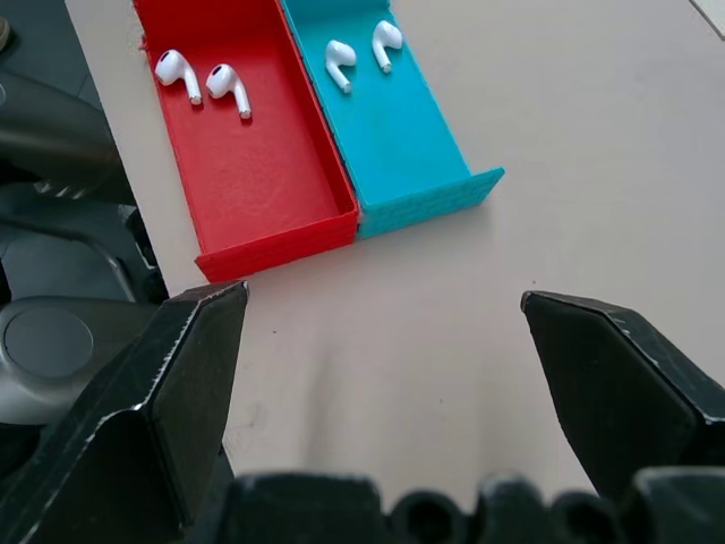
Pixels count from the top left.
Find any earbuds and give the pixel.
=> 220,81
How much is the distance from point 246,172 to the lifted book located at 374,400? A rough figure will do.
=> no lifted book in view
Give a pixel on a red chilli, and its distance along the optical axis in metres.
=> not in view
